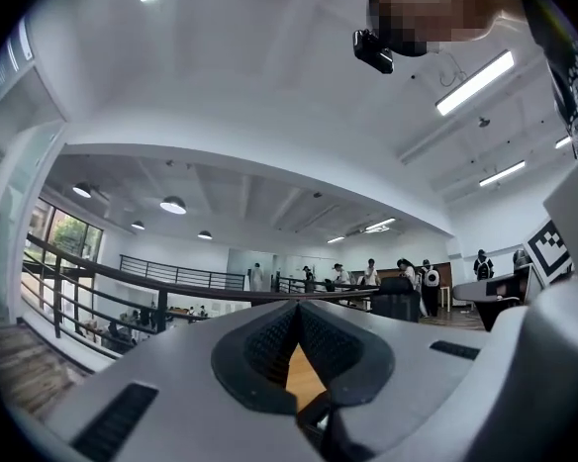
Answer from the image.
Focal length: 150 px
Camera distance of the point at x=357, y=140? Roughly 2.08 metres.
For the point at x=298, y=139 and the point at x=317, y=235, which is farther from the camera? The point at x=317, y=235.
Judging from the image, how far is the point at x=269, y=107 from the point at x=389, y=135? Roughly 2.20 metres.
